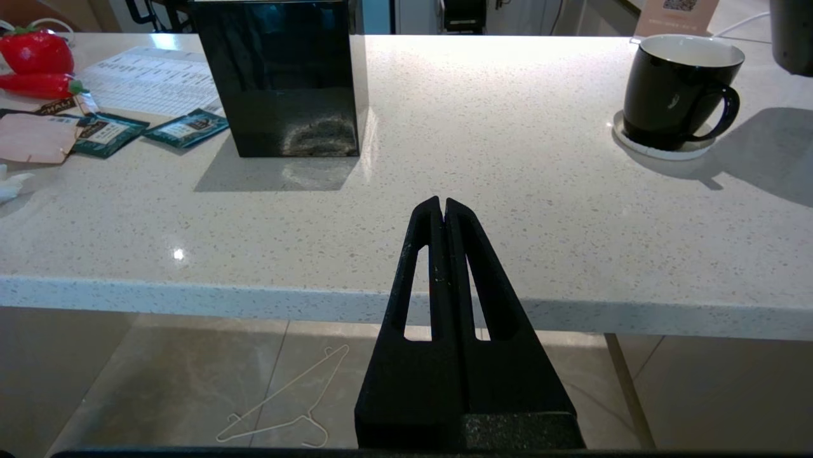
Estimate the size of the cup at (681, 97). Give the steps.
Actual span ≈ 12.1 cm
Edge pixels: (676, 148), (689, 35)
Span in the image = √((689 - 676)² + (148 - 35)²) = 114 px
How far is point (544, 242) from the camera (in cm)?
35.6
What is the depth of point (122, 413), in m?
1.216
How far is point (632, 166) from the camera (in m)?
0.441
